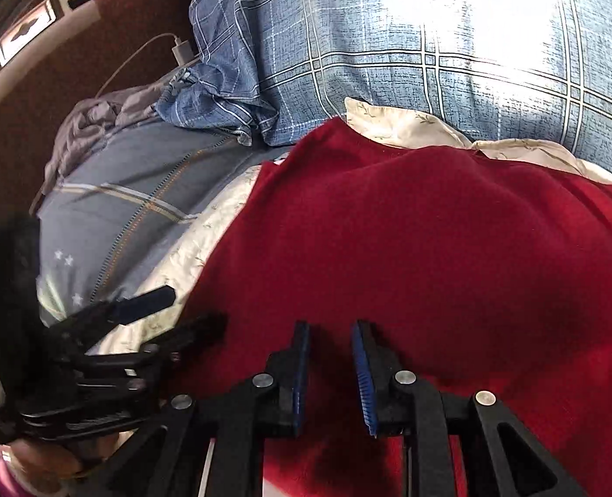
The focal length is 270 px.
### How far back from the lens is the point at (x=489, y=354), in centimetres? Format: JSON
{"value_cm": 8.6}

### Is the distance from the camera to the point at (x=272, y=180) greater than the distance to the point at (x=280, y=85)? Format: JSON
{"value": false}

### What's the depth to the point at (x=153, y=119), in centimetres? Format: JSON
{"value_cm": 35.4}

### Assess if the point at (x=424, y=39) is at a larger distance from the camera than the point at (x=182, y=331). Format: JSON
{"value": true}

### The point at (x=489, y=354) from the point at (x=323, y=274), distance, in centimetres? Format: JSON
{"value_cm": 8.9}

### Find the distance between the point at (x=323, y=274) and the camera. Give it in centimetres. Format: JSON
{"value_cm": 13.5}

